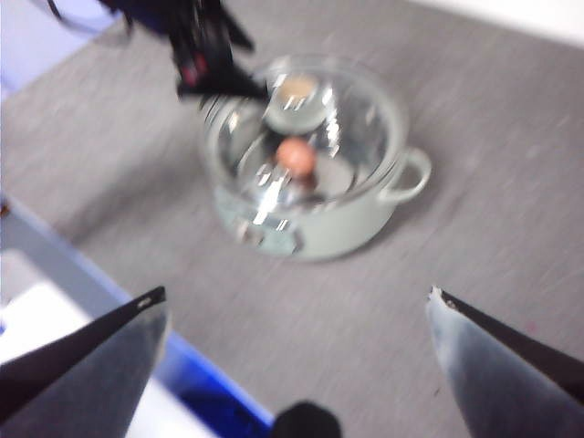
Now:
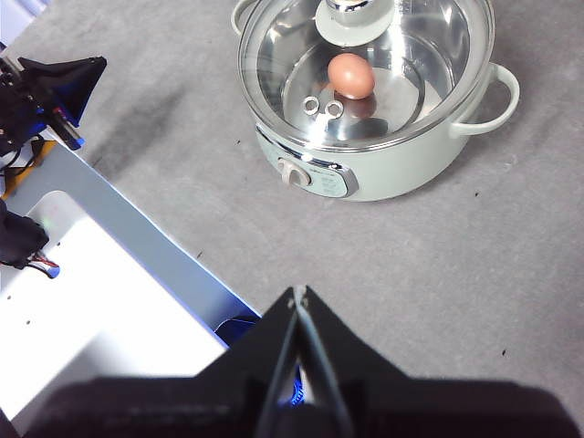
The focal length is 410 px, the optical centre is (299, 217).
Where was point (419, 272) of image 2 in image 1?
[359, 323]
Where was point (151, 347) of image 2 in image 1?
hidden
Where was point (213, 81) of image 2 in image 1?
[175, 158]
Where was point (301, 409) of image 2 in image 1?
on the gripper
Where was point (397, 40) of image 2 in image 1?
[335, 130]
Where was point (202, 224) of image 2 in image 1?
[157, 283]
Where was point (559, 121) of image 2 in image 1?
[466, 198]
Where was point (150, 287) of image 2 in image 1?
hidden
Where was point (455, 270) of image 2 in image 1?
[390, 320]
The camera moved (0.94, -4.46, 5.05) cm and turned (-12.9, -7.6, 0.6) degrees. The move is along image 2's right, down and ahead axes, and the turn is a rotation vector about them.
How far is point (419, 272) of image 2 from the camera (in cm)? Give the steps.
Match in image 1: (359, 323)
Lens distortion: small
With the camera's turn undone = (359, 323) rotated by (12.9, 7.6, -0.6) degrees = (414, 229)
Disparity in y = 229 − 272 = -43 px
Pixels from centre = 229 − 217 = 12 px
Depth = (focal length × move down − pixels from centre × move ahead) ÷ disparity = (410 × (-4.46) − 12 × 5.05) ÷ (-43) = (-1828.6 − 60.6) ÷ (-43) = -1889.2 ÷ (-43) = 43.9 cm
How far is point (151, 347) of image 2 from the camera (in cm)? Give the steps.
Match in image 1: hidden, so can't triangulate
Depth by eye ≈ 47.7 cm
